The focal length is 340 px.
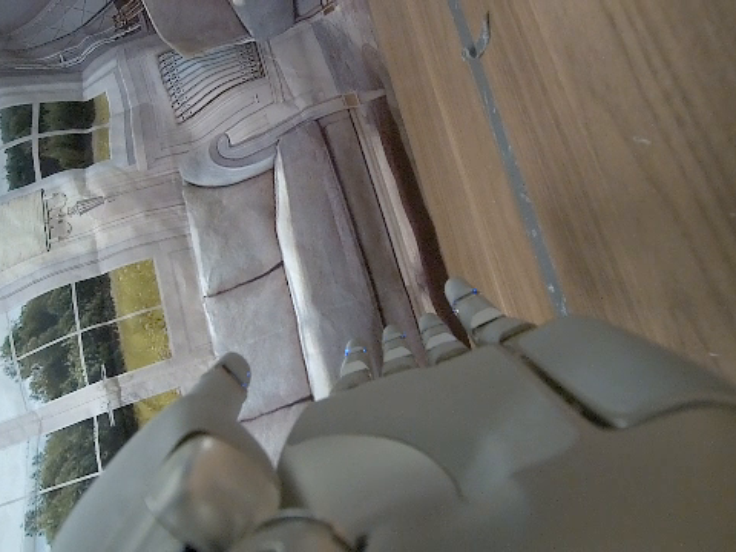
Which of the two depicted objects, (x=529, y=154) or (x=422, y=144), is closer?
(x=529, y=154)

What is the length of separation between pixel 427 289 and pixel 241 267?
291mm

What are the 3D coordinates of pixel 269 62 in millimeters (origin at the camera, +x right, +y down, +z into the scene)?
(-177, -346, 596)

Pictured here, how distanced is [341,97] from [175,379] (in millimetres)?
487

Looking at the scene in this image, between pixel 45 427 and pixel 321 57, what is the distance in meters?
0.704

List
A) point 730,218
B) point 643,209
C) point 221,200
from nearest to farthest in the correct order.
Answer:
1. point 730,218
2. point 643,209
3. point 221,200

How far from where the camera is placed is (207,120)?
58.8cm

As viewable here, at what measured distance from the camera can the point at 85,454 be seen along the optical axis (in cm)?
44.5

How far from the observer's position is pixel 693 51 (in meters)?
0.128

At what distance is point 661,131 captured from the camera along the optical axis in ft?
0.479

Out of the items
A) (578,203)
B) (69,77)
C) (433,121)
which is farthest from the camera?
(69,77)

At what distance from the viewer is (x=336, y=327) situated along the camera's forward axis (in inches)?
18.61

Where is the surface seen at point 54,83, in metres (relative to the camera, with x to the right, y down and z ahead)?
(-0.613, -0.345, 0.616)

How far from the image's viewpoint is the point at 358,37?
60.7cm

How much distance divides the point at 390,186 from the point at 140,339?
1.443 ft

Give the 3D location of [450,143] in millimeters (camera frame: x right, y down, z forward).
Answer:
(84, -129, 375)

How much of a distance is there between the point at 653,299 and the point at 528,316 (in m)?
0.133

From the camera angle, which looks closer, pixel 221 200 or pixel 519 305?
pixel 519 305

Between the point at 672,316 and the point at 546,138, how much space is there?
0.109m

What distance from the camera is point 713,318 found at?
0.145 m

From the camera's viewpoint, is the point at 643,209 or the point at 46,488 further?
the point at 46,488

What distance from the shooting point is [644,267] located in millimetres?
170

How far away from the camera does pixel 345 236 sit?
0.507 meters
